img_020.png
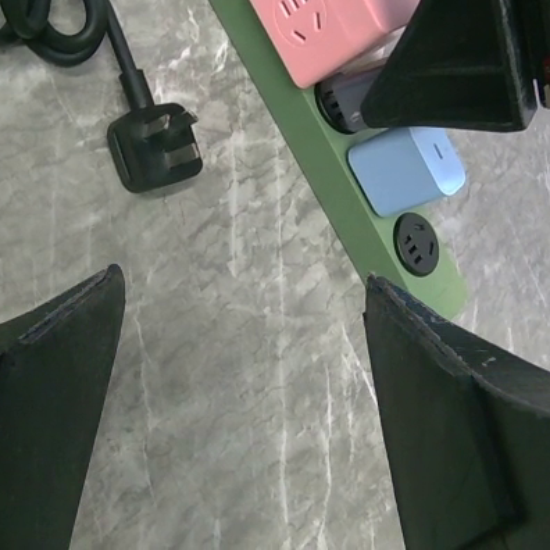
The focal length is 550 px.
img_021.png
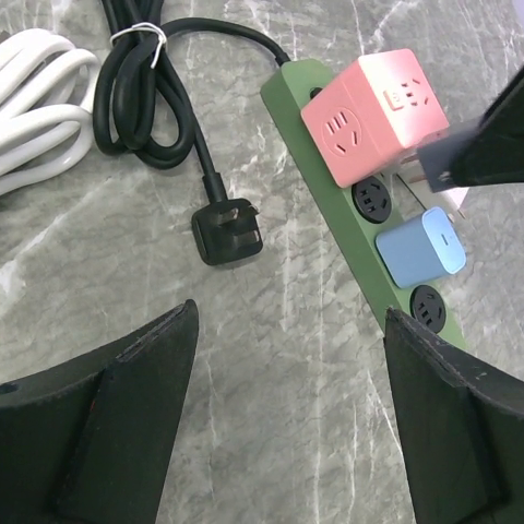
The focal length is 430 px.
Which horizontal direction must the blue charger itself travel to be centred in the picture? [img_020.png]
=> left
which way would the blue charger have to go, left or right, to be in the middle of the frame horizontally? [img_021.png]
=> left
